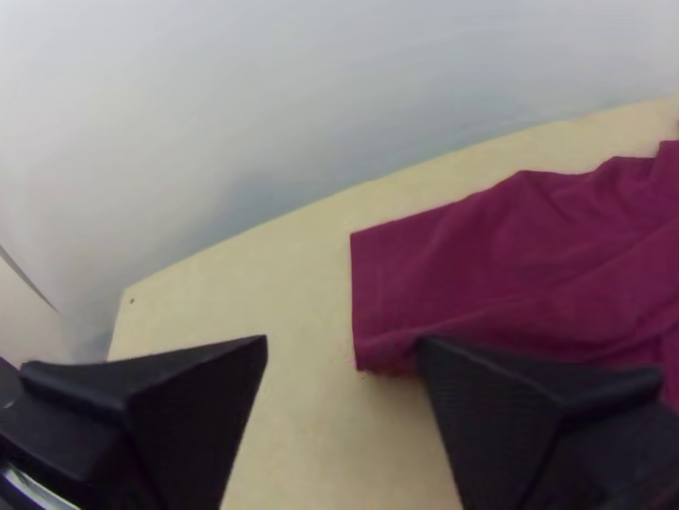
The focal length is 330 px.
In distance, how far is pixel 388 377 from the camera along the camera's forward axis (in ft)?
0.590

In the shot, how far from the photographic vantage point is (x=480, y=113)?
41.1cm

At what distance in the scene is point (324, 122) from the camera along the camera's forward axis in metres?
0.386

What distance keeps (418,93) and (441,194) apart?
7.58 inches

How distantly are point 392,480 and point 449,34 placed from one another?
454 mm

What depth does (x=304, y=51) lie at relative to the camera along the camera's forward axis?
32.0 centimetres

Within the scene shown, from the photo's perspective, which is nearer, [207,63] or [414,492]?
[414,492]

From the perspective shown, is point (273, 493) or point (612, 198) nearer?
point (273, 493)

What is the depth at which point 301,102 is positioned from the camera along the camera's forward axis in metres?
0.362

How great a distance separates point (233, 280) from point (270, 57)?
0.251 meters

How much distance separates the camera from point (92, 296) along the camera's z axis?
48.4 cm

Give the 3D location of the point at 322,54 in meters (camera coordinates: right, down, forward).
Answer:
(-0.019, -0.233, 0.326)

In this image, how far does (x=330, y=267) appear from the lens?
9.98 inches

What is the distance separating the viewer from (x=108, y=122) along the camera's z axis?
1.016ft

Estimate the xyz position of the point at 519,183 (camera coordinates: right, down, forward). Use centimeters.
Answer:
(14.0, -5.6, 22.2)

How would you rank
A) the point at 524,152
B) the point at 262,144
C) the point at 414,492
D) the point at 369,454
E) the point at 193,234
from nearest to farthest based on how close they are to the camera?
the point at 414,492 → the point at 369,454 → the point at 524,152 → the point at 262,144 → the point at 193,234

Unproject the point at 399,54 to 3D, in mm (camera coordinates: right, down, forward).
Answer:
(73, -246, 340)

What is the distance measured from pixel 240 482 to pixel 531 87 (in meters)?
0.582

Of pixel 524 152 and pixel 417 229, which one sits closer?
pixel 417 229

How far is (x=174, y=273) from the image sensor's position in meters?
0.320

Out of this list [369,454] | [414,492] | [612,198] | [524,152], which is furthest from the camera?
[524,152]

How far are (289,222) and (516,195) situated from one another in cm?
20.4

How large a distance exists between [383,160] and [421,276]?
275mm
